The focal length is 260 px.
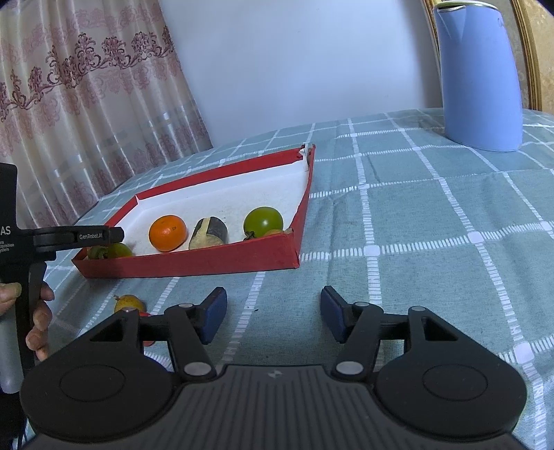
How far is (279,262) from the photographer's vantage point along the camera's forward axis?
20.1 centimetres

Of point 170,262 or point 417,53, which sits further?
point 417,53

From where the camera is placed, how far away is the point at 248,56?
98.4 cm

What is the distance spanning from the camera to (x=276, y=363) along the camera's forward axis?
0.138m

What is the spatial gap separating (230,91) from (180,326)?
4.270 ft

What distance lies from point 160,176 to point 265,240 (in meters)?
0.506

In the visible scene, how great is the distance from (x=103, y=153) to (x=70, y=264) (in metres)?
0.840

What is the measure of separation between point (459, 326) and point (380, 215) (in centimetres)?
13.1

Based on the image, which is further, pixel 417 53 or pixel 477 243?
pixel 417 53

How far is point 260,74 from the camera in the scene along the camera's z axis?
1021 mm

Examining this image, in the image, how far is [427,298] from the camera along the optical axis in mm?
140

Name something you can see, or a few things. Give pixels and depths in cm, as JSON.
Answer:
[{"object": "checked cloth", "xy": [433, 215], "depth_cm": 20.1}]

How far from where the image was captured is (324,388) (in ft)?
0.164

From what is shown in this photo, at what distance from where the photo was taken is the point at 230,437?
0.119 ft

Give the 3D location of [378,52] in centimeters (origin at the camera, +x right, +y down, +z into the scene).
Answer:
(39.2, -67.4, 74.9)

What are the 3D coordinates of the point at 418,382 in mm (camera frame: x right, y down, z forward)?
(34, 35, 46)

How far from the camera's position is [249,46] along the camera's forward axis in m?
0.948

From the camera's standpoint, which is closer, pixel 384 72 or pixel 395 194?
pixel 395 194
